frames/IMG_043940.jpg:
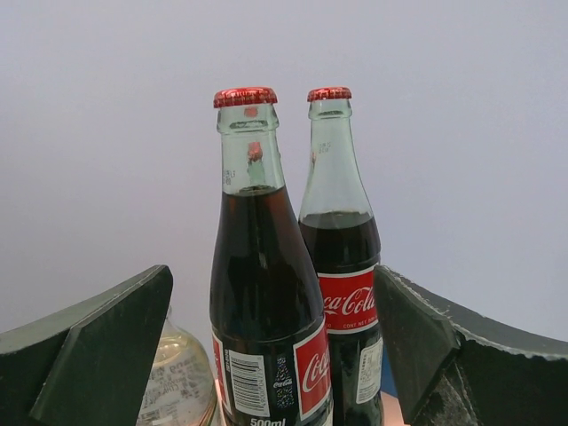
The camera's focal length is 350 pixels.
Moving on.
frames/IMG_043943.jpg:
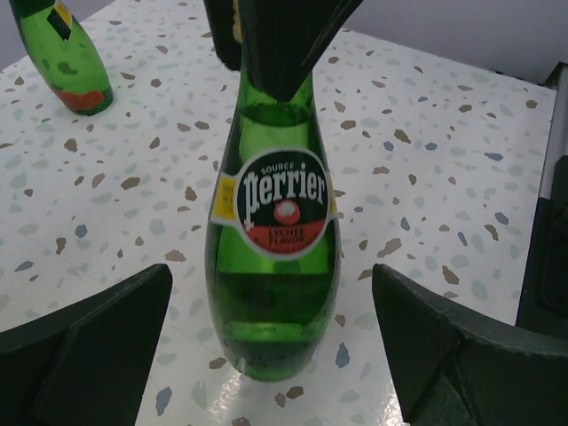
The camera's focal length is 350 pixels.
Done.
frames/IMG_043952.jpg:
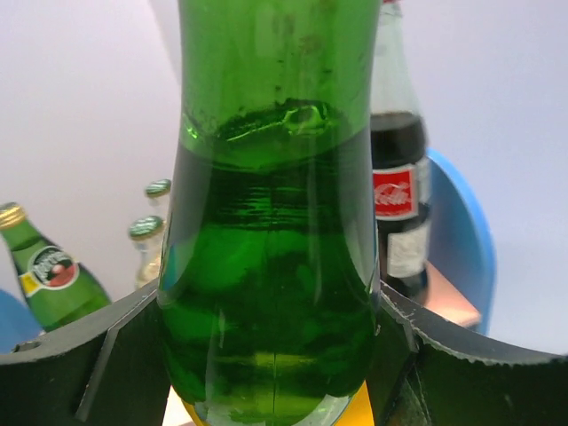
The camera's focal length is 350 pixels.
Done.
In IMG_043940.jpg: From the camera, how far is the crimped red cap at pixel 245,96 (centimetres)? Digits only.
14.5
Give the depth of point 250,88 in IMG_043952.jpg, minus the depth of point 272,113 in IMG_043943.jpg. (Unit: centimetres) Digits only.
-4.4
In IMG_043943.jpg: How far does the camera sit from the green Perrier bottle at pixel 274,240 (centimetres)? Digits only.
13.2
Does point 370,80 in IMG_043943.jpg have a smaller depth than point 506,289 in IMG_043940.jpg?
yes
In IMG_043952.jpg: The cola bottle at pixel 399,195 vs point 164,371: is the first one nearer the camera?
no
